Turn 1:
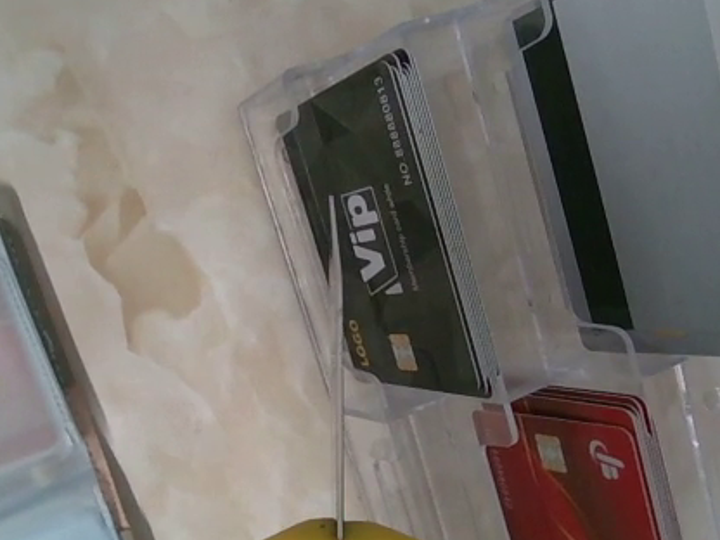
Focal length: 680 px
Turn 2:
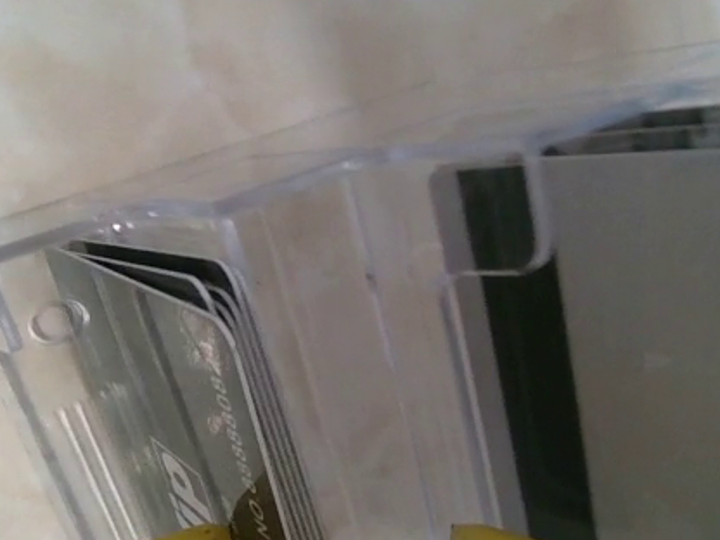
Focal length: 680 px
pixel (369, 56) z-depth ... 13.9 centimeters
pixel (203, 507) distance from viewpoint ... 10.1 centimeters
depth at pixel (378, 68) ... 14.1 centimeters
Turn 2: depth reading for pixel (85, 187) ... 11.5 centimeters
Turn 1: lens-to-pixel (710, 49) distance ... 14.4 centimeters
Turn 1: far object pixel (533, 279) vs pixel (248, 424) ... pixel (533, 279)
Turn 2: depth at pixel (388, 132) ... 13.8 centimeters
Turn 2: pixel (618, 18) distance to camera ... 17.3 centimeters
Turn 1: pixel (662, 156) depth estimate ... 15.9 centimeters
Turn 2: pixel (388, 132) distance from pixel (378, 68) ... 1.4 centimeters
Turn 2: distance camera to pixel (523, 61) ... 16.0 centimeters
